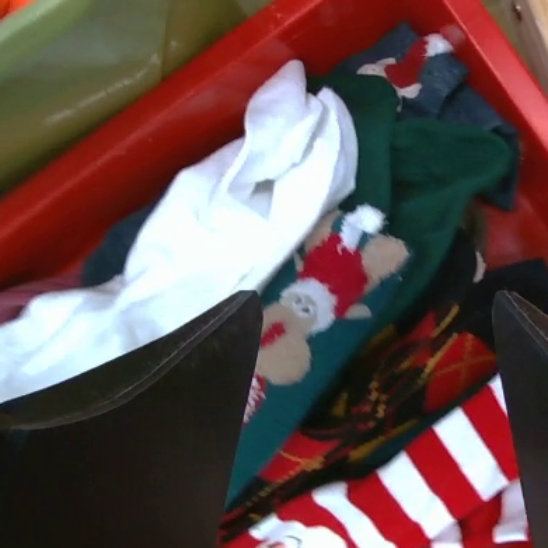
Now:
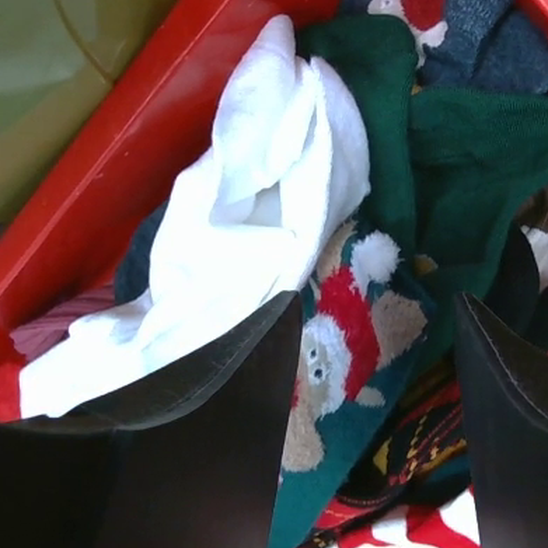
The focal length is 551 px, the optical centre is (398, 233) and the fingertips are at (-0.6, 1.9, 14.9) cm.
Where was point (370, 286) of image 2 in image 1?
[363, 236]
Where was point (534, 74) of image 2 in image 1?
[482, 121]
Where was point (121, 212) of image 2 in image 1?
[103, 210]
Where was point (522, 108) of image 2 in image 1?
[474, 137]
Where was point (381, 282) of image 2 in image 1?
[373, 232]
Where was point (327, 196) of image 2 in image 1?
[331, 178]
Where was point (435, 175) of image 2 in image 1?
[401, 188]
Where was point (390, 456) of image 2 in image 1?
[350, 400]
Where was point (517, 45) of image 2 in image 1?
[469, 104]
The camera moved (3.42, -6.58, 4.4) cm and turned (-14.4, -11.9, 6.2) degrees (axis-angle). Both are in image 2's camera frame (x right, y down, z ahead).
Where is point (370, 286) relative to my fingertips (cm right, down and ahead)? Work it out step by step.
Match in image 1: (363, 236)
Lens distortion: small
Without the rotation = (363, 236) rotated by (14.4, 11.9, -6.2) degrees = (472, 91)
Disparity in y = 91 - 286 = -195 px
Pixels from centre = 91 - 233 = -142 px
Depth = (focal length × move down - pixels from centre × move ahead) / disparity = (551 × (-6.58) - (-142) × 4.4) / (-195) = (-3625.58 - (-624.8)) / (-195) = -3000.78 / (-195) = 15.4 cm
Right of the camera = (x - centre x) × depth / focal length = (370 - 398) × 15.4 / 551 = -0.8 cm
Down from the camera = (y - centre y) × depth / focal length = (286 - 233) × 15.4 / 551 = 1.5 cm
Offset = (right, down, depth) - fingertips = (-0.8, 1.5, 15.4) - (-0.6, 1.9, 14.9) = (-0.2, -0.4, 0.5) cm
Between the fingers? maybe
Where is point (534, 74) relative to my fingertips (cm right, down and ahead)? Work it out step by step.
Match in image 1: (482, 121)
Lens distortion: small
Without the rotation = (482, 121) rotated by (14.4, 11.9, -6.2) degrees = (596, -63)
Disparity in y = -63 - 74 = -137 px
Pixels from centre = -63 - 233 = -296 px
Depth = (focal length × move down - pixels from centre × move ahead) / disparity = (551 × (-6.58) - (-296) × 4.4) / (-137) = (-3625.58 - (-1302.4)) / (-137) = -2323.18 / (-137) = 17.0 cm
Right of the camera = (x - centre x) × depth / focal length = (534 - 398) × 17.0 / 551 = 4.2 cm
Down from the camera = (y - centre y) × depth / focal length = (74 - 233) × 17.0 / 551 = -4.9 cm
Offset = (right, down, depth) - fingertips = (4.2, -4.9, 17.0) - (-0.6, 1.9, 14.9) = (4.8, -6.8, 2.1) cm
Between the fingers? no
